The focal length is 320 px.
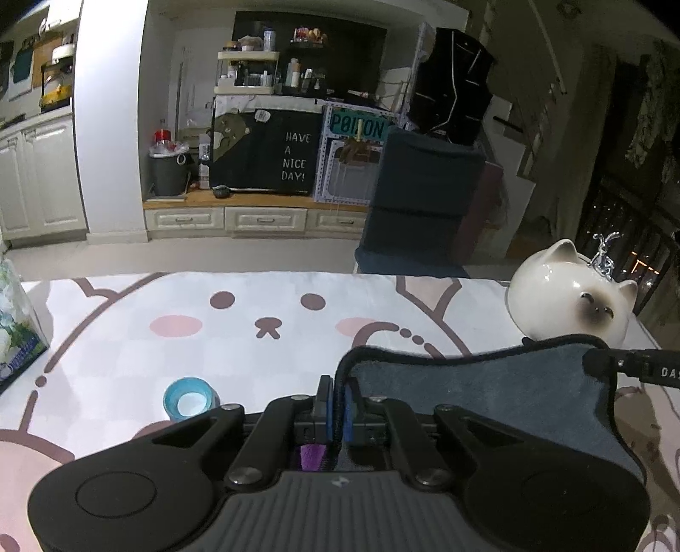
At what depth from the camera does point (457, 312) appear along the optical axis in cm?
34.3

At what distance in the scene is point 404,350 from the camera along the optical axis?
283mm

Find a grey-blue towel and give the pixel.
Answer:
(475,395)

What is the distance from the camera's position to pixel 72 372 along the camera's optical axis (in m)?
0.192

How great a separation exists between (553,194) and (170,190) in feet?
10.423

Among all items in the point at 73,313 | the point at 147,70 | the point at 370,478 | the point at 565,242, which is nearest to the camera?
the point at 370,478

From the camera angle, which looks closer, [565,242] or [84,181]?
[565,242]

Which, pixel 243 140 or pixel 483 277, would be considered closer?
pixel 243 140

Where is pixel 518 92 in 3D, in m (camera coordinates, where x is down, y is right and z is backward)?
(-1.417, 1.161, -1.447)

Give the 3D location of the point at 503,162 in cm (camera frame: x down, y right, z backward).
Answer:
(-99.8, 110.8, -176.9)

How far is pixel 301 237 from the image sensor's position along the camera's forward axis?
191.1 centimetres

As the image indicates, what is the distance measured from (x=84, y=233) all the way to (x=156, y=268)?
0.735 metres

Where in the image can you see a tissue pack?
(16, 322)

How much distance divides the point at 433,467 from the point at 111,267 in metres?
1.894

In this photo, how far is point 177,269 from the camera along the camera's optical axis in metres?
1.505

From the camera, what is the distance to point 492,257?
7.456 feet

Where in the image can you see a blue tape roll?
(186, 399)

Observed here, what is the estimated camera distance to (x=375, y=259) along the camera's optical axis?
1037 millimetres

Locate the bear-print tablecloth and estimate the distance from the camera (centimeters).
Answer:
(264, 322), 28.1 centimeters

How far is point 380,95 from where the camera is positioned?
1.699m

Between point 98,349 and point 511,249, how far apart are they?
2.711 meters
